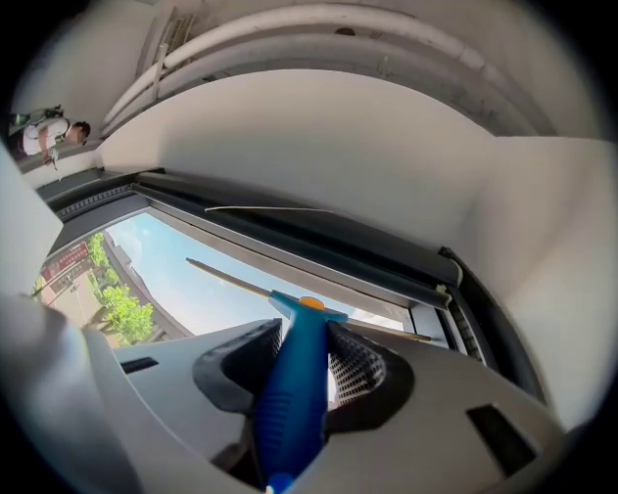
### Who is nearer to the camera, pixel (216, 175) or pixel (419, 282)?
pixel (419, 282)

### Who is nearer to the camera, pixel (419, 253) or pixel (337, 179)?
pixel (419, 253)

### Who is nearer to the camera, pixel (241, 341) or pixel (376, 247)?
pixel (241, 341)

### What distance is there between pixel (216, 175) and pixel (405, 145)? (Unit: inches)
16.3

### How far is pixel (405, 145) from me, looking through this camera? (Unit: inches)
7.5

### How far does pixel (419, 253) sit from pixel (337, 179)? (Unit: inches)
7.3

